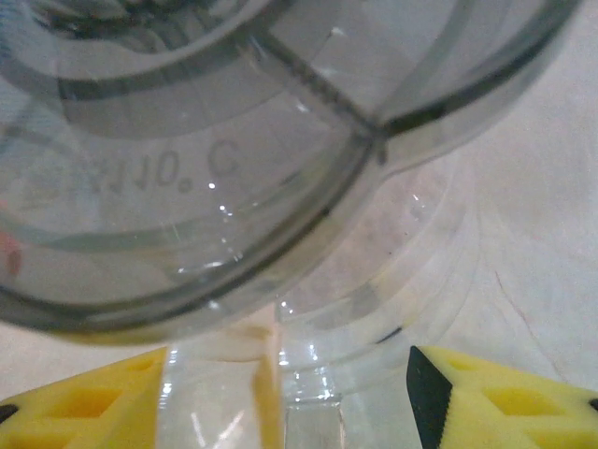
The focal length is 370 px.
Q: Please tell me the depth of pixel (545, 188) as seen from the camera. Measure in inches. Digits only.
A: 4.8
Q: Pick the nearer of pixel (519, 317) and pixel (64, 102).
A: pixel (519, 317)
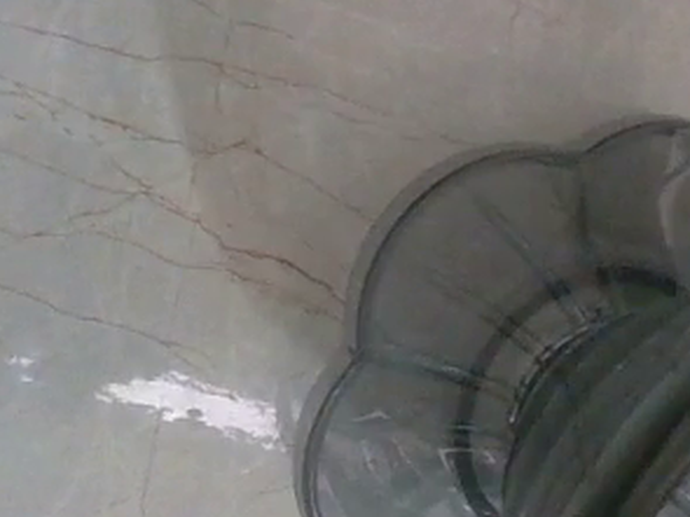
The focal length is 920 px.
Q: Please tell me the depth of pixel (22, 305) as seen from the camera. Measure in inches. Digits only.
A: 5.4
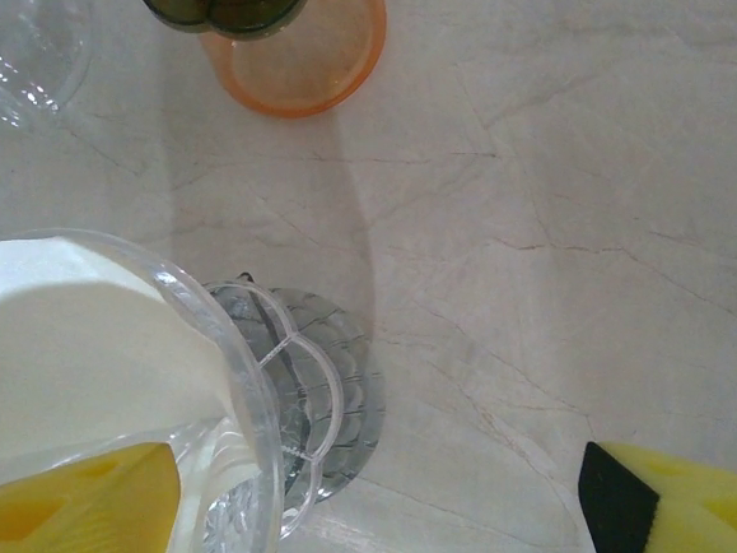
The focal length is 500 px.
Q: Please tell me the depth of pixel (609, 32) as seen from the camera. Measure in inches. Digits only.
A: 10.6
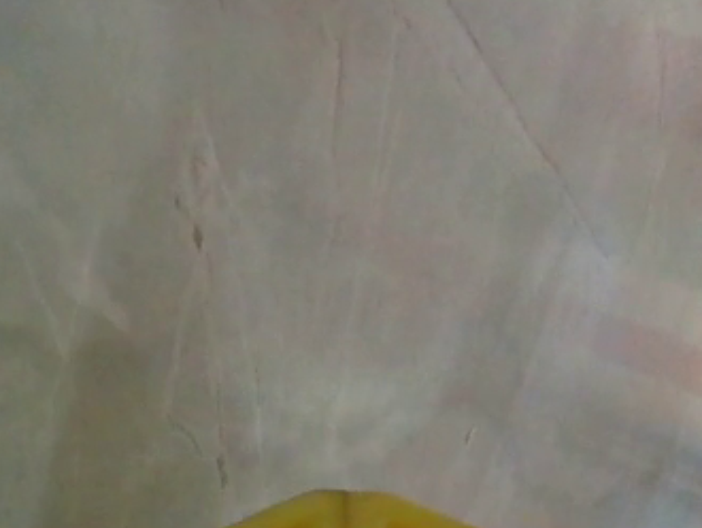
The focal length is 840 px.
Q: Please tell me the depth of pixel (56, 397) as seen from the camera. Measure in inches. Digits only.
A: 3.0
